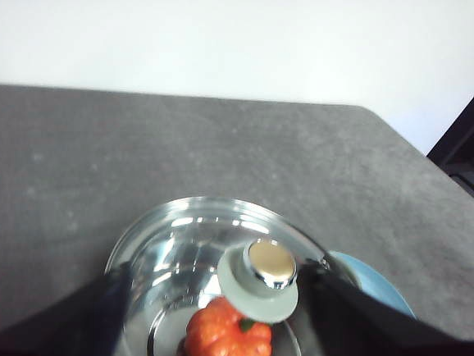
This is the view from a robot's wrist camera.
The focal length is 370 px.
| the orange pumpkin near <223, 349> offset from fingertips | 0.005 metres to the right, 0.156 metres down, 0.133 metres forward |
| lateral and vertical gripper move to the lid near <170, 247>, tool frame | 0.047 metres to the left, 0.106 metres down |
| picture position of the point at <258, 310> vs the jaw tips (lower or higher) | lower |
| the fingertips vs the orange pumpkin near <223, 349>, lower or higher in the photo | higher |
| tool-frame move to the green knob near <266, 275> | 0.035 metres to the right, 0.075 metres down, 0.118 metres forward |
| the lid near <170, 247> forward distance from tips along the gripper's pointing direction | 0.217 metres |
